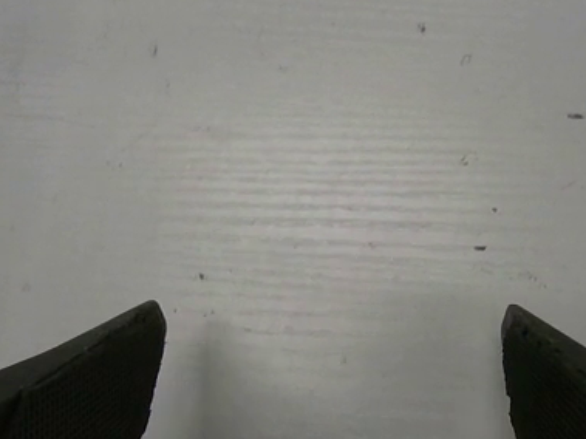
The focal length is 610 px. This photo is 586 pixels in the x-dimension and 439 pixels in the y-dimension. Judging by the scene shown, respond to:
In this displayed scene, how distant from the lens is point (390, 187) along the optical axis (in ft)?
0.562

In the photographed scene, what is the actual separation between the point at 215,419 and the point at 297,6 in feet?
0.407

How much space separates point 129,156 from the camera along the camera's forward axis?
18.7 cm

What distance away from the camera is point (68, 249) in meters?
0.184

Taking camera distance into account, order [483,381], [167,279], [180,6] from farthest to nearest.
[180,6], [167,279], [483,381]

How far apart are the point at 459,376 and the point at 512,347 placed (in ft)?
0.089

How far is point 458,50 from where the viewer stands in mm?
177

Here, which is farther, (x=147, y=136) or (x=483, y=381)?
(x=147, y=136)

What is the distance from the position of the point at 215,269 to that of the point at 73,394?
73 mm

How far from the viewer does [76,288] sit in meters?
0.180

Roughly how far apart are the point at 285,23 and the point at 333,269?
0.254 ft

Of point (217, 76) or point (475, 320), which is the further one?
point (217, 76)

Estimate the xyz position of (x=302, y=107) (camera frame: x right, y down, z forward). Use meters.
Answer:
(0.003, -0.033, 0.182)

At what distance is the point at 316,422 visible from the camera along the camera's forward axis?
160mm

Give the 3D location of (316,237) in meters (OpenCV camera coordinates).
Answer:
(0.007, 0.005, 0.172)

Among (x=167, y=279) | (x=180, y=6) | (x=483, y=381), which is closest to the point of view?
(x=483, y=381)

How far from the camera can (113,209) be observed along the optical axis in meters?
0.184

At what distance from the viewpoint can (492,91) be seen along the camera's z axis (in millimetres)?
172

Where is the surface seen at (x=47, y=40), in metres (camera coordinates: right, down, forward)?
(-0.077, -0.056, 0.202)

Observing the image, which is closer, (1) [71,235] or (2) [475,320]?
(2) [475,320]

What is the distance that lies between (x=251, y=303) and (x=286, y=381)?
2.4cm

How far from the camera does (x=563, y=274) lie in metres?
0.157
